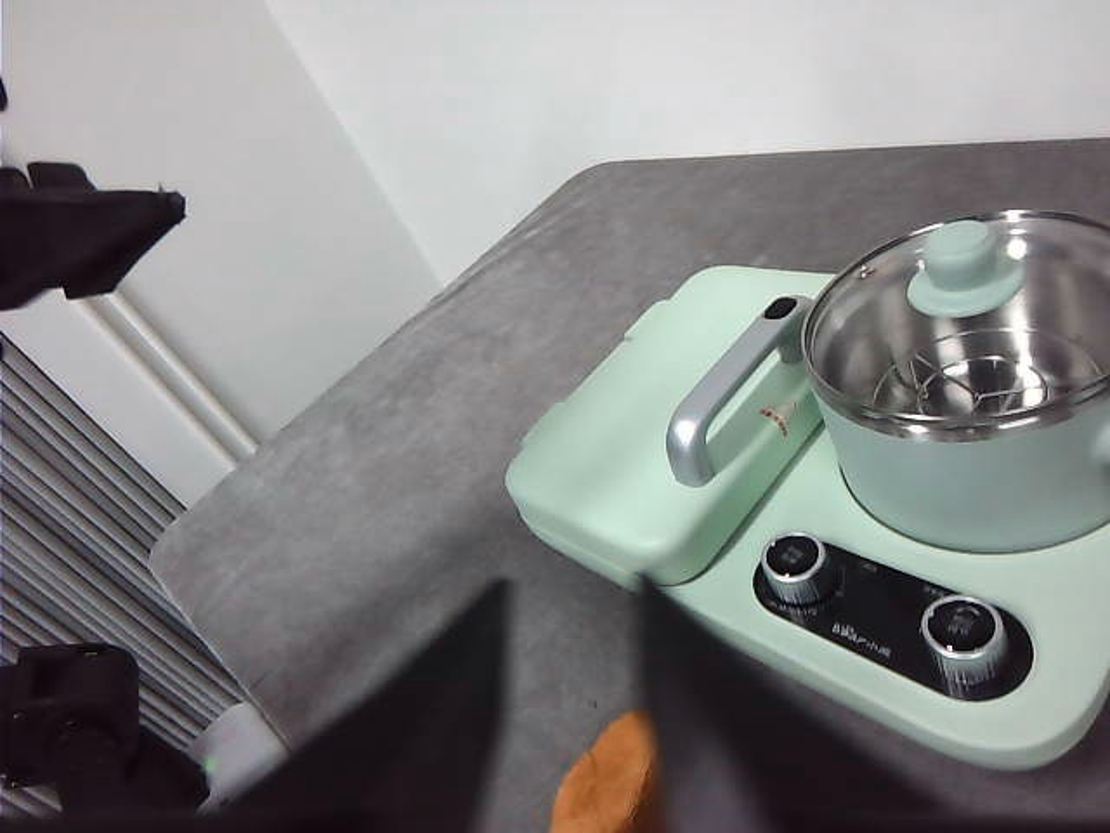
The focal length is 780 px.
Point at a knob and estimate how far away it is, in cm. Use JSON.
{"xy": [800, 573], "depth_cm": 39.3}
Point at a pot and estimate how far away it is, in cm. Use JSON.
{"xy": [954, 351], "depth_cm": 38.8}
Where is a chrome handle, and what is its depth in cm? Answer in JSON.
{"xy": [776, 328], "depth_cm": 45.8}
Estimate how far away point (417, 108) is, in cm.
128.2
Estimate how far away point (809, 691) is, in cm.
42.4
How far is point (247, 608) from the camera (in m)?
0.70
